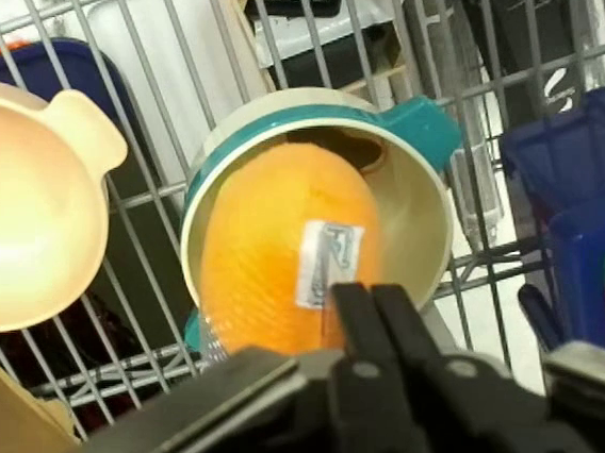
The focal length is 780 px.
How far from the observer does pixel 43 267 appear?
37.9 centimetres

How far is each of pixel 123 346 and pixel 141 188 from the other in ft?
0.343

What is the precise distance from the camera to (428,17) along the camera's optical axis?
0.918 metres

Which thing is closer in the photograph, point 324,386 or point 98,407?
point 324,386

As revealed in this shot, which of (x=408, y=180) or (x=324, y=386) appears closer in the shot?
(x=324, y=386)

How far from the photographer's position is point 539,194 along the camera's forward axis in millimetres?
338

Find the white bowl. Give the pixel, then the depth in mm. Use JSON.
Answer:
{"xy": [418, 232], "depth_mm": 378}

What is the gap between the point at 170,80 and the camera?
0.780 meters

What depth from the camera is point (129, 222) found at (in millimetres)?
404

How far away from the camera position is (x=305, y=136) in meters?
0.368

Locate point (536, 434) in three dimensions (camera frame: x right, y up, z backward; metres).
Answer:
(0.030, -0.027, -0.104)

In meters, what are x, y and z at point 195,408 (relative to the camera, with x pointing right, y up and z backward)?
(-0.016, -0.027, -0.113)

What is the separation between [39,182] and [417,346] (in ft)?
0.891

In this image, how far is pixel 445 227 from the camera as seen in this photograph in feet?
1.177

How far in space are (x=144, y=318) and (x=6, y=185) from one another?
0.395 feet

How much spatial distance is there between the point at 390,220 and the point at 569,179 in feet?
0.282

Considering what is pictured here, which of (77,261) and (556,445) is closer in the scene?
(556,445)

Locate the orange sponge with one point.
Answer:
(277,237)

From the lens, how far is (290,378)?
124mm
